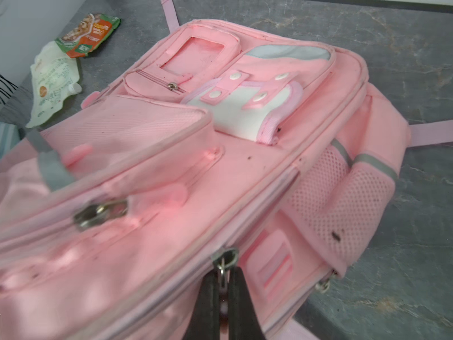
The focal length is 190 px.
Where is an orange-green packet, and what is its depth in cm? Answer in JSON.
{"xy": [81, 40], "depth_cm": 45.7}
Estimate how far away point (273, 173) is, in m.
0.103
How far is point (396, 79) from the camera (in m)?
0.253
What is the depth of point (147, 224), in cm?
9.0
